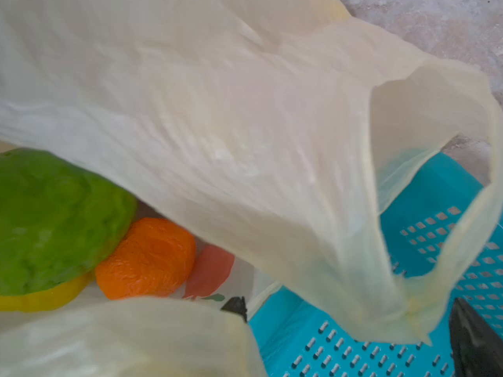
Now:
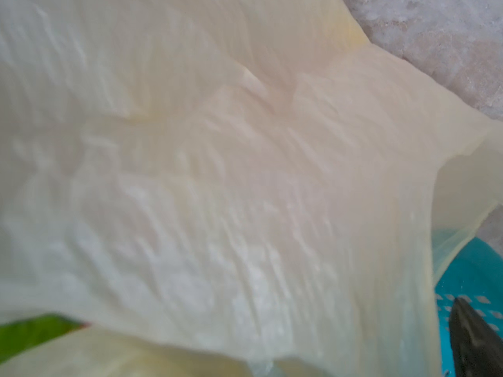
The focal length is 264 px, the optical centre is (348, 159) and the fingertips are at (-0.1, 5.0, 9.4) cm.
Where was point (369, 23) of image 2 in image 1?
[352, 7]
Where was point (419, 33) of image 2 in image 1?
[398, 14]
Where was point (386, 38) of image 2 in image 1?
[369, 19]
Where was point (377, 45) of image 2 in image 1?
[356, 18]
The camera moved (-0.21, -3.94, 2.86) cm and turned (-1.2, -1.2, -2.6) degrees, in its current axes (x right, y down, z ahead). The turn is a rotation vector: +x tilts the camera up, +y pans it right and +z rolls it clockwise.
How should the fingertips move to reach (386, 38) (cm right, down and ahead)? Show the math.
Match in image 1: (369, 19)
Lens distortion: small, but non-square pixels can throw off triangulation
Estimated depth ≈ 27.1 cm
Right of the camera ≈ 3.9 cm
Down from the camera ≈ -11.7 cm
From the fingertips = (right, down, depth) - fingertips = (3.9, -11.7, 27.1) - (-0.1, 5.0, 9.4) = (4.0, -16.7, 17.7) cm
Would closing now pinch that exact spot? no
